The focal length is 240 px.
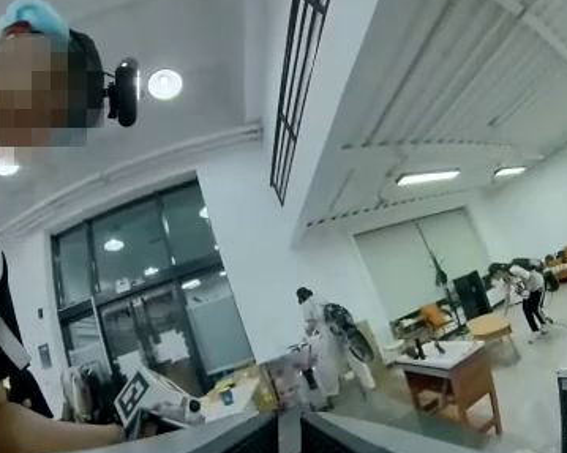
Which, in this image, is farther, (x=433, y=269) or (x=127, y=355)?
(x=433, y=269)

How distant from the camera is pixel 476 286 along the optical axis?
151.07 inches

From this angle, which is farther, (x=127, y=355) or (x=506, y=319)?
(x=127, y=355)

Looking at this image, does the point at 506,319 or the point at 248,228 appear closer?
the point at 506,319

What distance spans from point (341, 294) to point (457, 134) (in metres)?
2.803

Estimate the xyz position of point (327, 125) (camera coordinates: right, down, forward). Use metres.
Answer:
(0.323, -0.768, 1.827)

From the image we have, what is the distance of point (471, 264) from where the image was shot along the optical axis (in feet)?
14.121

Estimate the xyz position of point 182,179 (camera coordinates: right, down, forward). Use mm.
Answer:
(-1879, -950, 4488)

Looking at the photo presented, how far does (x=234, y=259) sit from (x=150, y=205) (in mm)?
2066

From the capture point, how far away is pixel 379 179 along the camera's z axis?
10.957 ft

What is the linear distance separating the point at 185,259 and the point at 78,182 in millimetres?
2606

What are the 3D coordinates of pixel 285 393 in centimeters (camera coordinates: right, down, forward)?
(1.6, 214.6, 260.1)

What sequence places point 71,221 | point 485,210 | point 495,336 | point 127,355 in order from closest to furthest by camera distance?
point 495,336, point 127,355, point 71,221, point 485,210

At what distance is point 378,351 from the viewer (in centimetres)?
323.8

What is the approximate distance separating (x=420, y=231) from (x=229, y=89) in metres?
4.394

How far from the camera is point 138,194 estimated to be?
4.295 meters

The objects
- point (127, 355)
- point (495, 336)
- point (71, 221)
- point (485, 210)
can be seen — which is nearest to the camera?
point (495, 336)

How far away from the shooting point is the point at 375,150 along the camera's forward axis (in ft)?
8.489

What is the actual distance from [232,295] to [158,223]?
2.000 metres

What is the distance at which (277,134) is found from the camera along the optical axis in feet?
11.090

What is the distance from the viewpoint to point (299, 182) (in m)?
2.755

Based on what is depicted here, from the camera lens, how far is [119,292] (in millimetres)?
3621

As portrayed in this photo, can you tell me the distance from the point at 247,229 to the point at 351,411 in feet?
10.144
